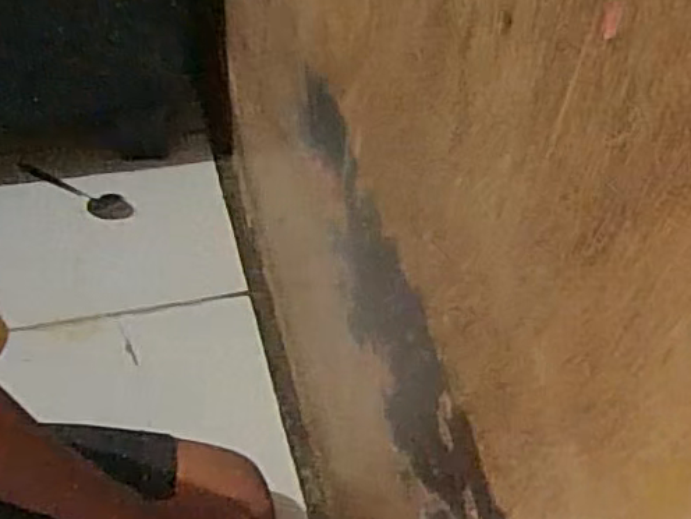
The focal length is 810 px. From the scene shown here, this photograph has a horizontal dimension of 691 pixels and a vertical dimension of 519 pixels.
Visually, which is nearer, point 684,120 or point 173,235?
point 684,120

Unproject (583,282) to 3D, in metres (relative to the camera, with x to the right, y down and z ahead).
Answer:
(0.077, 0.007, 0.263)

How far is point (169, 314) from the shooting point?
3.110 feet

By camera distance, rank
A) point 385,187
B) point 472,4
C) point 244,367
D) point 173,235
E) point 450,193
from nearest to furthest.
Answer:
point 472,4 → point 450,193 → point 385,187 → point 244,367 → point 173,235

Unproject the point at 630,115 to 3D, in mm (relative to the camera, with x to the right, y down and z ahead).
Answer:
(78, -40, 224)

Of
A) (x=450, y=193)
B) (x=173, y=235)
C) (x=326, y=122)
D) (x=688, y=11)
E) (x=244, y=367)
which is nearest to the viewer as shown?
(x=688, y=11)

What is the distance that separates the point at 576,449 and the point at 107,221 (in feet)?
2.78

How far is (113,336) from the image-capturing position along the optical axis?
3.025 feet

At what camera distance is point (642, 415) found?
24.1cm

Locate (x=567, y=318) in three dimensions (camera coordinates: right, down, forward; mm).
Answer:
(76, 20, 278)

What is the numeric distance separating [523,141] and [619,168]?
5.5 centimetres

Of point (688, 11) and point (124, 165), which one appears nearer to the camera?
point (688, 11)

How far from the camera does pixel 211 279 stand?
99.2 cm

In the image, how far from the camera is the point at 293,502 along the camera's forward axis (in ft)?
2.62

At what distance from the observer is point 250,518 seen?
2.093 feet

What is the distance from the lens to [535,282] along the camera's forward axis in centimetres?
29.4

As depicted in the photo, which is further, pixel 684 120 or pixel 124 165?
pixel 124 165

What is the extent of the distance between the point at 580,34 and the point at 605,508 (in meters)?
0.15

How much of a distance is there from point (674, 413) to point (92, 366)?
0.77m

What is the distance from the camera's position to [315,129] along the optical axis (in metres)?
0.61

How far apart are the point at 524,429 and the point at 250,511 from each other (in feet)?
1.23

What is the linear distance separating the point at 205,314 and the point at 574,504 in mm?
709

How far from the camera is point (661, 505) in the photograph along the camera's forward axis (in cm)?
23.9
